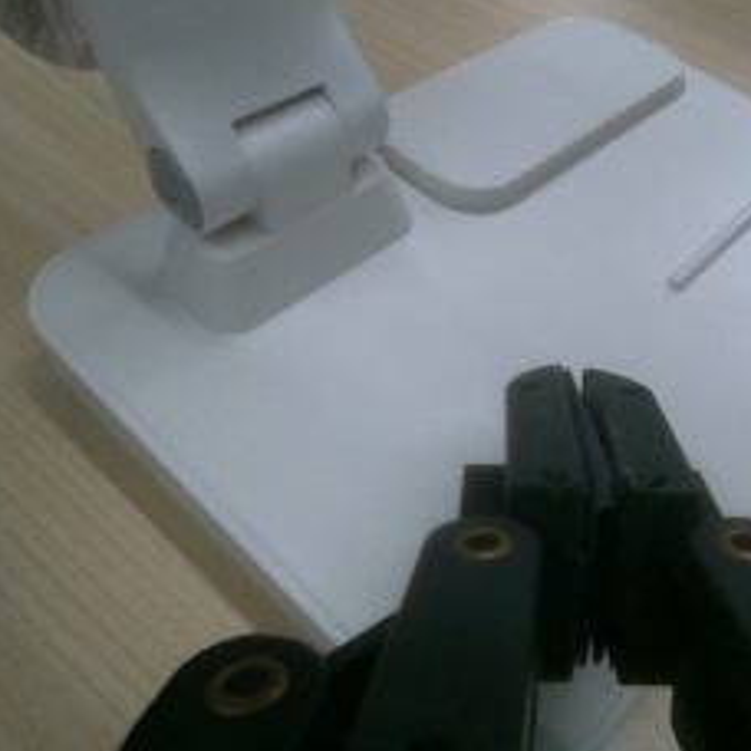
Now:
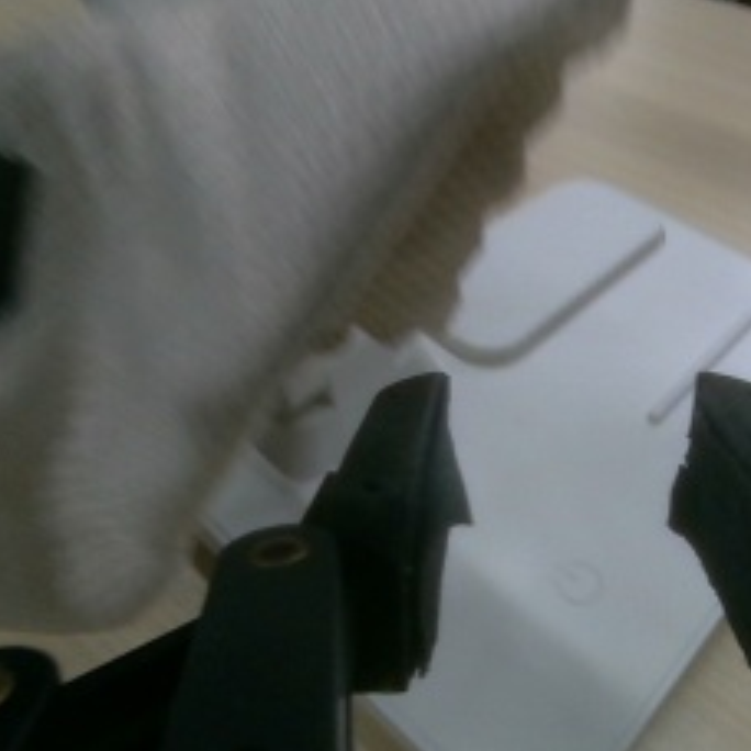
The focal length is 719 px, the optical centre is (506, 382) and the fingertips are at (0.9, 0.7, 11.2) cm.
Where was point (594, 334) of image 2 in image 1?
[602, 185]
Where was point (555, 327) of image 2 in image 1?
[553, 174]
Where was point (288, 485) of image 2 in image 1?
[212, 338]
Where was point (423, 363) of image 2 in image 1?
[392, 202]
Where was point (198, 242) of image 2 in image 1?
out of view
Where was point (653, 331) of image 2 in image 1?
[673, 187]
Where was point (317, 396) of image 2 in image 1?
[241, 219]
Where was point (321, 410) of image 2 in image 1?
[247, 235]
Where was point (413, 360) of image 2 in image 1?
[376, 194]
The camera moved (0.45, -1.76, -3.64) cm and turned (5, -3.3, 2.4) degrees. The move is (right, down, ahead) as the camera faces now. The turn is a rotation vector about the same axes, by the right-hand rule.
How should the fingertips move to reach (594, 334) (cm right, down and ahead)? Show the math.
In image 1: (602, 185)
Lens distortion: small
With the camera's turn undone = (602, 185) rotated by (-5, 3.3, -2.4) degrees = (635, 245)
Parallax in y = 245 - 334 = -89 px
Pixels from centre = 245 - 382 = -137 px
Depth = (focal length * move down - pixels from centre * move ahead) / parallax = (719 * (-1.76) - (-137) * (-3.64)) / (-89) = (-1265.44 - 498.68) / (-89) = -1764.12 / (-89) = 19.8 cm
Right of the camera = (x - centre x) * depth / focal length = (594 - 506) * 19.8 / 719 = 2.4 cm
Down from the camera = (y - centre y) * depth / focal length = (334 - 382) * 19.8 / 719 = -1.3 cm
Offset = (right, down, depth) - fingertips = (2.4, -1.3, 19.8) - (0.9, 0.7, 11.2) = (1.5, -2.0, 8.6) cm
Would the fingertips close on that exact spot? no
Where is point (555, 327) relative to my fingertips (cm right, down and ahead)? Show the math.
In image 1: (553, 174)
Lens distortion: small
With the camera's turn undone = (553, 174) rotated by (-5, 3.3, -2.4) degrees = (586, 237)
Parallax in y = 237 - 327 = -90 px
Pixels from centre = 237 - 382 = -145 px
Depth = (focal length * move down - pixels from centre * move ahead) / parallax = (719 * (-1.76) - (-145) * (-3.64)) / (-90) = (-1265.44 - 527.8) / (-90) = -1793.24 / (-90) = 19.9 cm
Right of the camera = (x - centre x) * depth / focal length = (555 - 506) * 19.9 / 719 = 1.4 cm
Down from the camera = (y - centre y) * depth / focal length = (327 - 382) * 19.9 / 719 = -1.5 cm
Offset = (right, down, depth) - fingertips = (1.4, -1.5, 19.9) - (0.9, 0.7, 11.2) = (0.5, -2.2, 8.7) cm
Would the fingertips close on that exact spot? no
